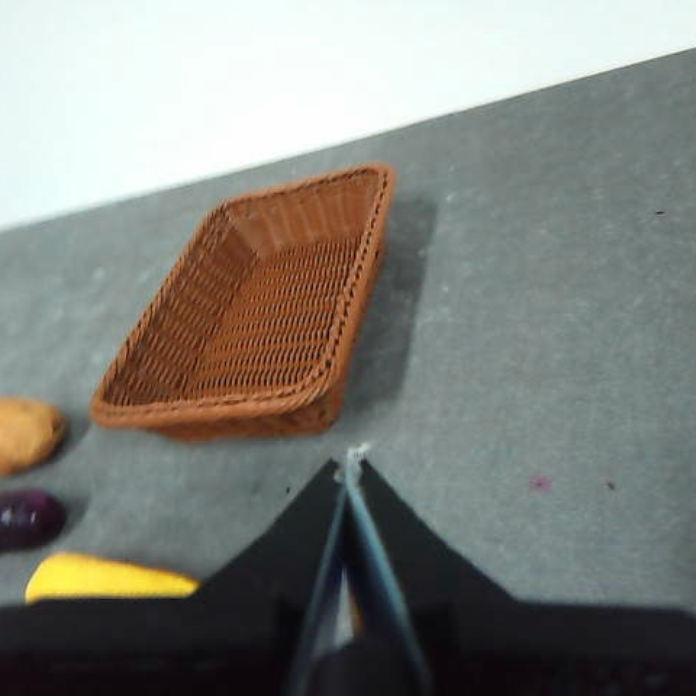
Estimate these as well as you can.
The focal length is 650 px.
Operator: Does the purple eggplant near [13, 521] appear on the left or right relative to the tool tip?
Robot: left
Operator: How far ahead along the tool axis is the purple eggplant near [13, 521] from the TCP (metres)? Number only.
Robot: 0.248
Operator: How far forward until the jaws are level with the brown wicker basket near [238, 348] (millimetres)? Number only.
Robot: 388
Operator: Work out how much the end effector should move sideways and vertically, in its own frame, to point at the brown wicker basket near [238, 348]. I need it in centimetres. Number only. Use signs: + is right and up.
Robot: -9.6, -12.6
